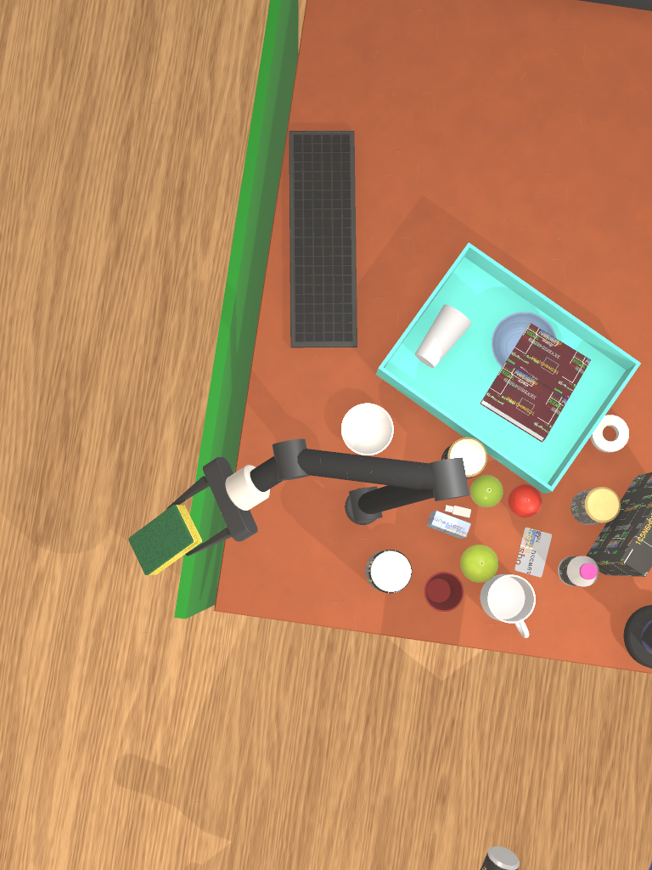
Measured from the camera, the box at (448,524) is 7.2 feet away.
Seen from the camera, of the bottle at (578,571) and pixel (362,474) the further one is the bottle at (578,571).
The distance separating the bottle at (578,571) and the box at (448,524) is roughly 0.8 feet.
